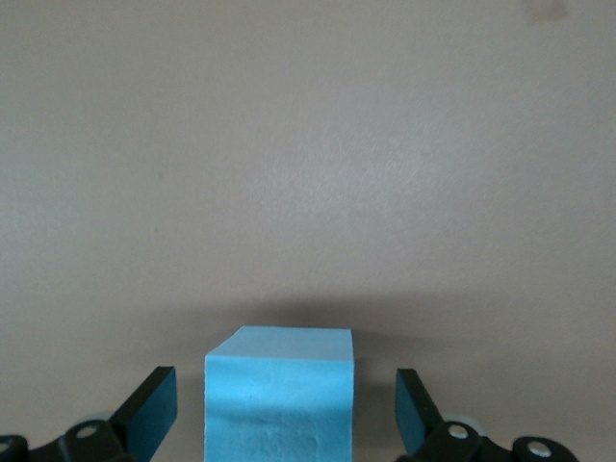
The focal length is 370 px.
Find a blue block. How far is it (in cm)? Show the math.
Position in the image: (279, 382)
Endpoints: (205, 394), (352, 394)
Span in the image = 352 − 205 = 147 px
Actual span ≈ 5.6 cm
Depth = focal length × actual span / span in the image = 370 × 5.6 / 147 = 14.1 cm
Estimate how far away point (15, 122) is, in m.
0.214
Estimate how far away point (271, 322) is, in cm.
20.3
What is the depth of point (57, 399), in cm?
21.1
